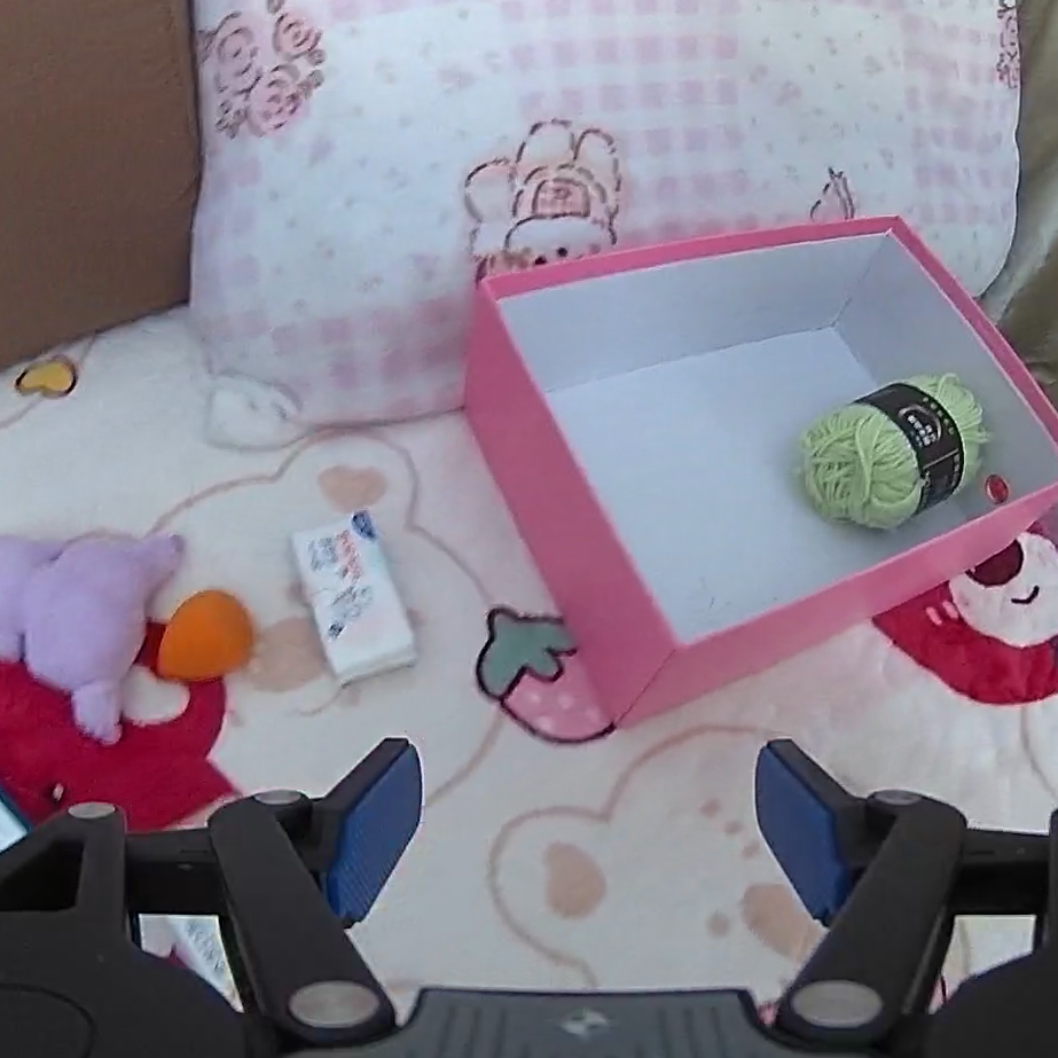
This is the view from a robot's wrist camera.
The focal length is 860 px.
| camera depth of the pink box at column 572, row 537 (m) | 0.389 |
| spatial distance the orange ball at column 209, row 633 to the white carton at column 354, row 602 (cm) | 7.4 |
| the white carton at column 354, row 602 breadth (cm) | 4.4 |
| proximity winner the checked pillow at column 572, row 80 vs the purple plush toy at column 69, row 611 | purple plush toy |
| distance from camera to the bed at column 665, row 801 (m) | 0.404 |
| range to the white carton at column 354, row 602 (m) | 0.409 |
